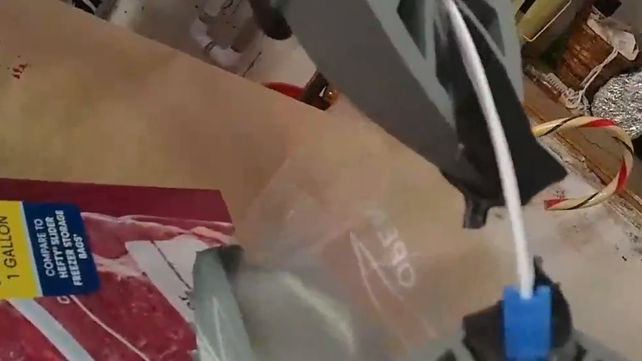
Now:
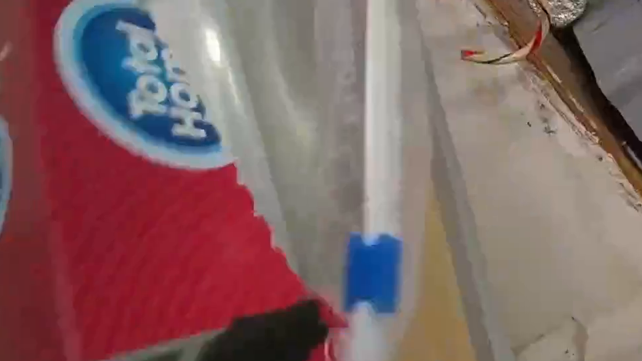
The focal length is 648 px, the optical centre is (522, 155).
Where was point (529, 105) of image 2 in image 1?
[622, 239]
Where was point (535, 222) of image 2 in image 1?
out of view
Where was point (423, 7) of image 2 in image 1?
hidden
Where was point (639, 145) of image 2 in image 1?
out of view
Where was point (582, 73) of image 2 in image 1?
out of view
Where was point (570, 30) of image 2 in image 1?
out of view
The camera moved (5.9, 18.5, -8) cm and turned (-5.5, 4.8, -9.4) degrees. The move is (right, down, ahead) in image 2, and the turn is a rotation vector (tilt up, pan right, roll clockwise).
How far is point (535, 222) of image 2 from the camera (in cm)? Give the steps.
In image 1: out of view, so can't triangulate
Depth by eye ≈ 158.4 cm
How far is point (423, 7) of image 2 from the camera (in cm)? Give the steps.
In image 1: hidden, so can't triangulate
Depth by eye ≈ 138.1 cm
